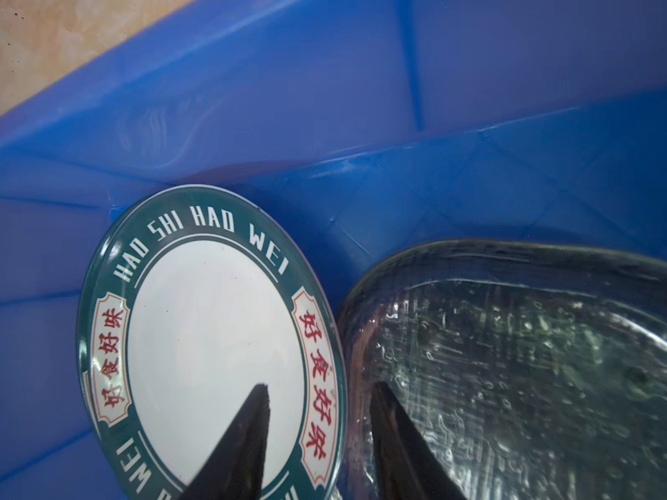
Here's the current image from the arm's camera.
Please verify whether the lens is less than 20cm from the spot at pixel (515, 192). Yes.
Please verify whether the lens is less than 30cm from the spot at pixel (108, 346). Yes.
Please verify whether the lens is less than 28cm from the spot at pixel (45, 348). Yes.
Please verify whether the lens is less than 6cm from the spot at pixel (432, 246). No.
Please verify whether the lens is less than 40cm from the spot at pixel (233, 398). Yes.
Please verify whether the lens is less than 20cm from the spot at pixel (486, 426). Yes.
